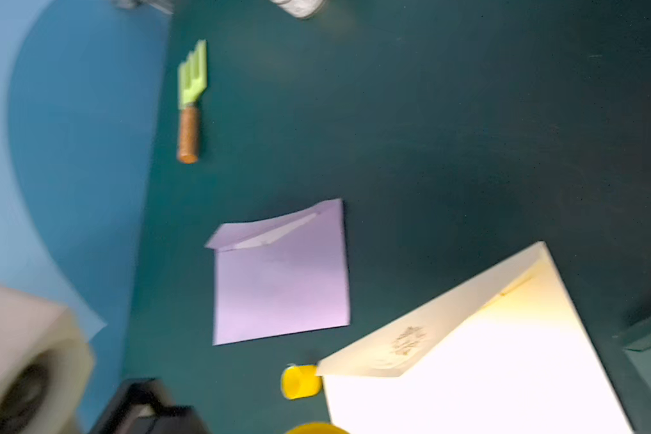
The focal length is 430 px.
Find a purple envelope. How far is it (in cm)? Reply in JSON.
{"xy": [280, 259], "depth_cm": 45.3}
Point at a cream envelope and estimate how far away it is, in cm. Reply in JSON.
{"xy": [477, 382], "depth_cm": 29.4}
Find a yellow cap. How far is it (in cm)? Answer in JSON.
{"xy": [301, 382], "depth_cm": 38.7}
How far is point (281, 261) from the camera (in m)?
0.452
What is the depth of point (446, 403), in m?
0.307
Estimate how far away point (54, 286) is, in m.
0.638
